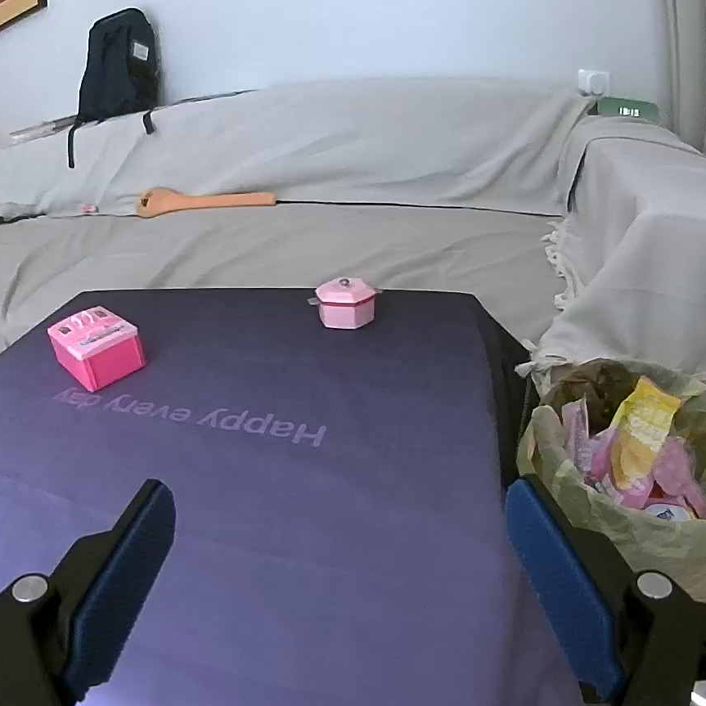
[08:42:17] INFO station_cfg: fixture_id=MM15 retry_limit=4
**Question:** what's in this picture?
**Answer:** A gripper's two blue-padded fingers reach over a dark purple-covered table with two pink containers, with a fabric-draped sofa behind it and a bag-lined bin of wrappers on the right.

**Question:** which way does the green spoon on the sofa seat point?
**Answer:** The spoon-like thing on the sofa is orange-brown, not green, and its handle points right.

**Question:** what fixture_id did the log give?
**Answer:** The log gives fixture_id as MM15.

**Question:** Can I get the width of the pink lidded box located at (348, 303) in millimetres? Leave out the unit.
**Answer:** 61

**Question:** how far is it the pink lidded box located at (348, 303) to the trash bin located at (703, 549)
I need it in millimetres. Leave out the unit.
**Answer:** 413

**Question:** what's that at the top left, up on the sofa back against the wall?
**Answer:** It's a black backpack.

